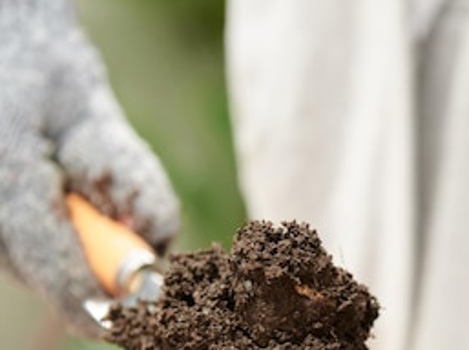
I want to know how far the pile of dark soil at (258, 332) is from the wooden trowel handle at (108, 247).
A. 146 millimetres
B. 233 millimetres
=> A
How far away from the viewer does the wooden trowel handle sit?
A. 509 millimetres
B. 856 millimetres
=> B
what depth is the surface at (258, 298) at
A. 3589 millimetres
B. 2113 millimetres
C. 1244 millimetres
D. 732 millimetres
=> D
I wonder if the pile of dark soil is further away from the camera than the surface at (347, 123).
A. No
B. Yes
=> A
depth of the surface at (435, 225)
A. 1984 millimetres
B. 1016 millimetres
=> B
How far would I have to move to get from the surface at (347, 123) to the surface at (358, 66) in a straight line?
A. 21 millimetres
B. 32 millimetres
C. 48 millimetres
=> B
Could you estimate how far the surface at (358, 66) is from the camera?
A. 2783 millimetres
B. 4610 millimetres
C. 1014 millimetres
D. 1680 millimetres
=> C
Give an estimate of the distance between the surface at (258, 298) and the surface at (435, 225).
A. 153 millimetres
B. 301 millimetres
C. 78 millimetres
=> B
